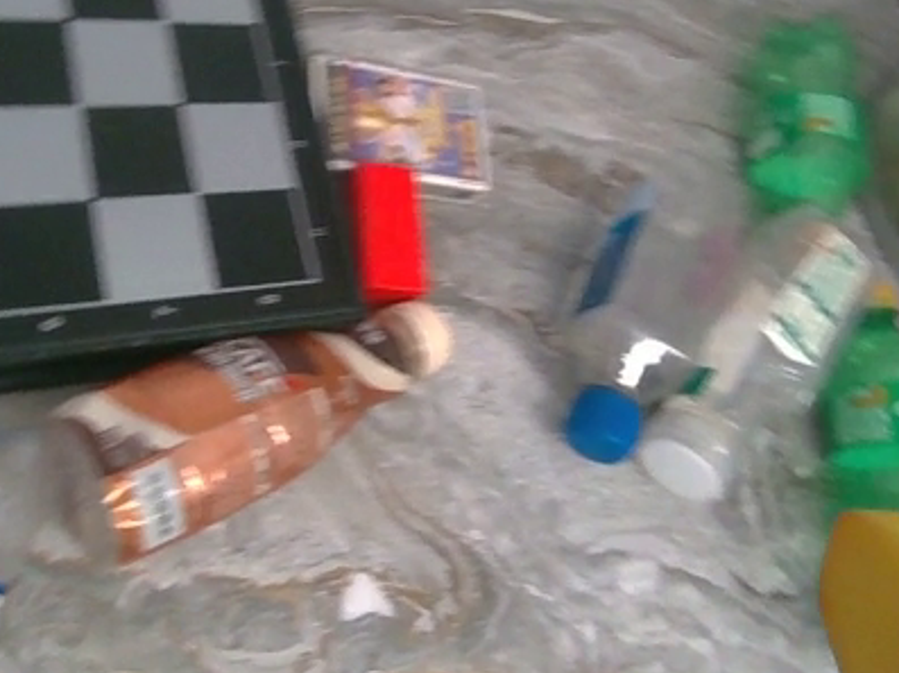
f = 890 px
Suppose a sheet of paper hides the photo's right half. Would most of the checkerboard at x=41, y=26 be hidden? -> no
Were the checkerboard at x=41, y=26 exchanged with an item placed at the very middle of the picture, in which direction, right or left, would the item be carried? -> left
